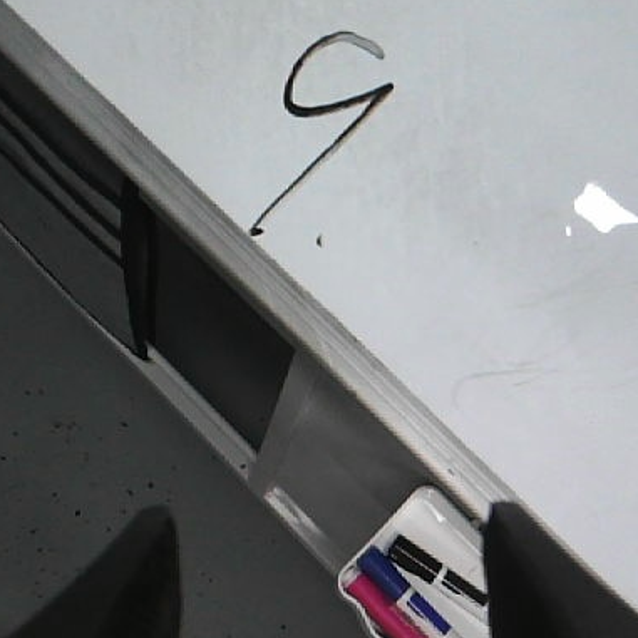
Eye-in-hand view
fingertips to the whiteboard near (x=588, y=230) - 23.3 cm
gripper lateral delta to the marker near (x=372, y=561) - 2.5 cm right
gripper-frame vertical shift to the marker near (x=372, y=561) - 21.9 cm down
